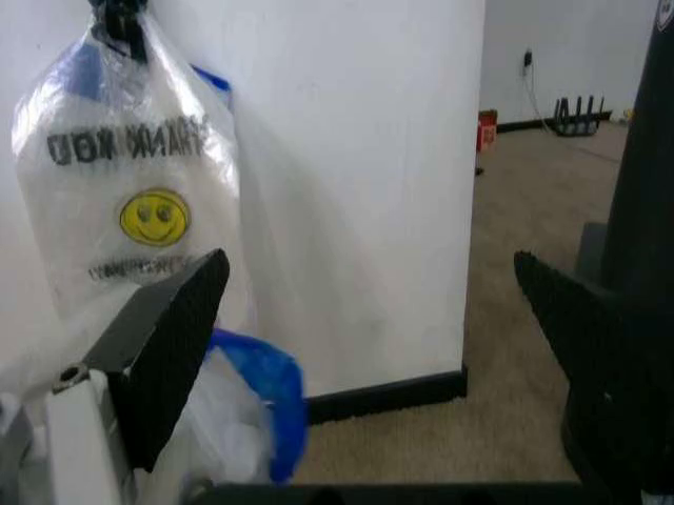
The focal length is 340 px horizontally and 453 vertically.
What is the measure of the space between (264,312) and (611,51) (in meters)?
3.12

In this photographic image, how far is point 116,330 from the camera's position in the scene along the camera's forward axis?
81mm

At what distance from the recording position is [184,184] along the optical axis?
1.551 ft

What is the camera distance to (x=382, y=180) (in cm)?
56.7

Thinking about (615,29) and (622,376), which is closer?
(622,376)

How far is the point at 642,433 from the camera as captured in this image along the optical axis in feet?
0.24

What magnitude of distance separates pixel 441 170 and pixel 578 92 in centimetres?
269.6

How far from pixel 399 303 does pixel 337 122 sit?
27.2 cm

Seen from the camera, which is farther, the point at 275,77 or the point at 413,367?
the point at 413,367

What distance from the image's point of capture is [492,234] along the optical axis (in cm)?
133.0

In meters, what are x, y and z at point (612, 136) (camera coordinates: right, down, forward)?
(1.990, -0.643, 2.415)

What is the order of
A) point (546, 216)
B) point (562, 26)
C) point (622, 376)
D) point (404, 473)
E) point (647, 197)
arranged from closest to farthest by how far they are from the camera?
point (622, 376) → point (647, 197) → point (404, 473) → point (546, 216) → point (562, 26)

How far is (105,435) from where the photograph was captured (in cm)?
6.2

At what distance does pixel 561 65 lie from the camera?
8.169ft

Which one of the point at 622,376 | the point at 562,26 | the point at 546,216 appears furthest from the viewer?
the point at 562,26

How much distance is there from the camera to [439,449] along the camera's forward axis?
63.2 centimetres

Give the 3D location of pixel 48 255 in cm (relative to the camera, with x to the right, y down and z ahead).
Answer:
(-41.3, -0.1, 49.2)

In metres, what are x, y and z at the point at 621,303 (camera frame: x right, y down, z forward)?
(0.071, 0.009, 0.083)

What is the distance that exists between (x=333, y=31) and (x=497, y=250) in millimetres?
965

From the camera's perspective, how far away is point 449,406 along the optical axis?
70.3cm

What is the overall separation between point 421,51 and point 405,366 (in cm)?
43.2

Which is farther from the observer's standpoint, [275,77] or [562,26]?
[562,26]

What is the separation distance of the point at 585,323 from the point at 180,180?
48.3 cm
